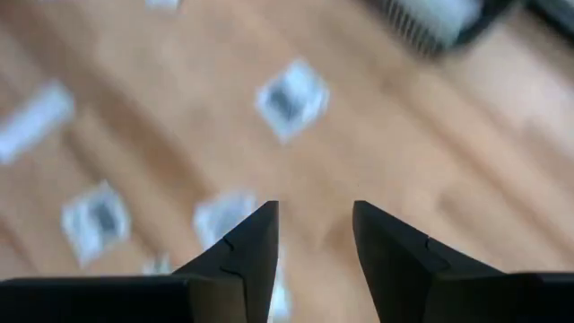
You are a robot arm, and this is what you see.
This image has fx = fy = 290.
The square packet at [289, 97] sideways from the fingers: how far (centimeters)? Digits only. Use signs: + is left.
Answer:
+1.4
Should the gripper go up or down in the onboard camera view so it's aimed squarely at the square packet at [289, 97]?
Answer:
up
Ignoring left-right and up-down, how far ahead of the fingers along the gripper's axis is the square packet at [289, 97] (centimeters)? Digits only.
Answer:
17.2
